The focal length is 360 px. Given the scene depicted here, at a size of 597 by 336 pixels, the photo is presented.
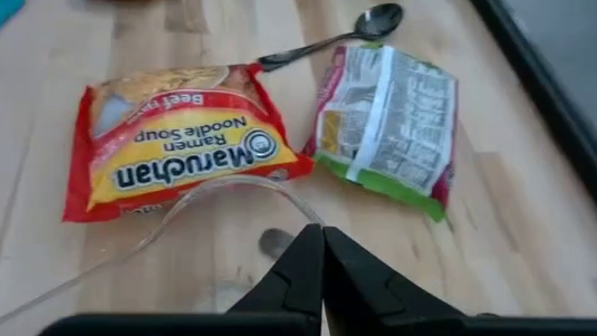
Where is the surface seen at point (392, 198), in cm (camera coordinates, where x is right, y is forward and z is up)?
(6.8, 26.4, -2.2)

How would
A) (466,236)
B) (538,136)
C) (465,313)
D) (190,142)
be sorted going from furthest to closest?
(538,136) → (466,236) → (465,313) → (190,142)

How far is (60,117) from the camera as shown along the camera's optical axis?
261 mm

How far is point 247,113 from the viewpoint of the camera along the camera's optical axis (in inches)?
9.45

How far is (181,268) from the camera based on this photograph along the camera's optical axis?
221mm

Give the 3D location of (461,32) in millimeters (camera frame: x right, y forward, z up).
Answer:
(184, 418, 153)

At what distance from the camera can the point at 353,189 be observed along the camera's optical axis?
27.7 centimetres

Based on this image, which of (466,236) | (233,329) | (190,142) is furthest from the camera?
(466,236)

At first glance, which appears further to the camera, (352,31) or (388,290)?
(352,31)

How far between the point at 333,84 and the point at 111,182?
0.620 feet

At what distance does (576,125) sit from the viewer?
340 millimetres

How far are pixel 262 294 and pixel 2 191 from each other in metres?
0.24

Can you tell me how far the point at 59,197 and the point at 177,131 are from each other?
9.1 cm

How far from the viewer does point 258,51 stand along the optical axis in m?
0.34

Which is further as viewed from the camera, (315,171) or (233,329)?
(315,171)

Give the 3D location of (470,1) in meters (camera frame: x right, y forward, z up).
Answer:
(0.212, 0.457, 0.205)

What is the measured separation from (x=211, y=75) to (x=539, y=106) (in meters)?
0.32

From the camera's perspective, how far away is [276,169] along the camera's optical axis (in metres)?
0.23

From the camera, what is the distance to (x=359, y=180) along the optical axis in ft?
0.84

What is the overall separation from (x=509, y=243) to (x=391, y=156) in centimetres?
12.1

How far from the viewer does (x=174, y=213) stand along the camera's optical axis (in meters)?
0.24

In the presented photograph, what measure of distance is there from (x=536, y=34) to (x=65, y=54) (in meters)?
2.49

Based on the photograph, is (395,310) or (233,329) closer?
(233,329)
